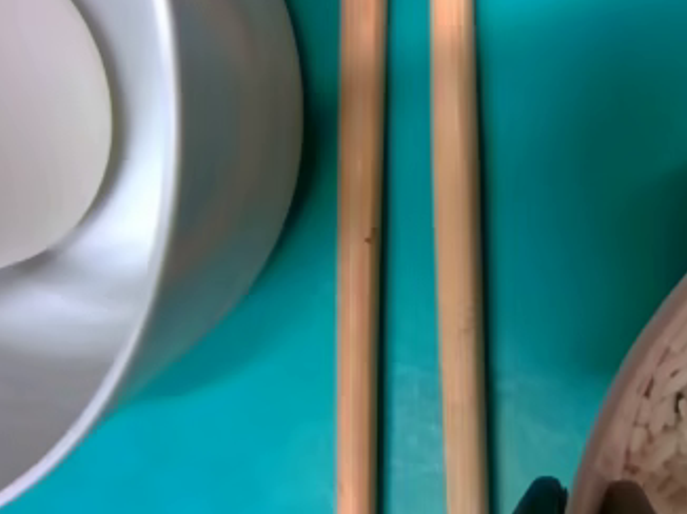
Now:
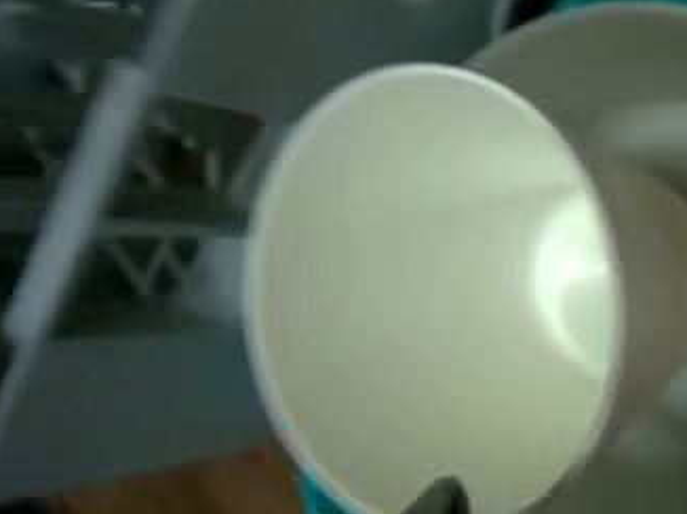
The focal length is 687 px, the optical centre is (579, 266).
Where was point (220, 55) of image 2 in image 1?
out of view
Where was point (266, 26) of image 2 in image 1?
out of view
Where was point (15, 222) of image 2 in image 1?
out of view
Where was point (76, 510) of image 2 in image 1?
out of view
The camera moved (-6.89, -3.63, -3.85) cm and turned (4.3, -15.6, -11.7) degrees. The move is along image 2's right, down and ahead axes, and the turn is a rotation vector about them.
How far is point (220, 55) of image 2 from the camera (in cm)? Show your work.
In image 1: out of view, so can't triangulate
Depth ≈ 12.8 cm
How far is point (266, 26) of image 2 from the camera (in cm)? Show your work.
In image 1: out of view, so can't triangulate
Depth ≈ 13.1 cm
